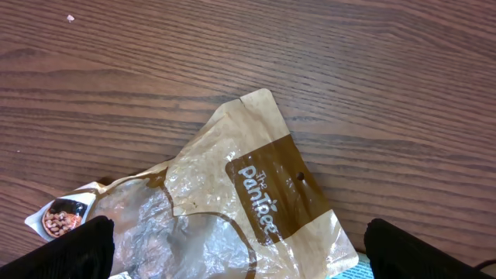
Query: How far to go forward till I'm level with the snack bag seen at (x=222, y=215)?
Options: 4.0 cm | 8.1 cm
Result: 8.1 cm
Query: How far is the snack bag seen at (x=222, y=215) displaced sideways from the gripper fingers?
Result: 1.8 cm to the left
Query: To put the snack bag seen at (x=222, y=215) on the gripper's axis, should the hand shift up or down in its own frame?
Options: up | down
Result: down
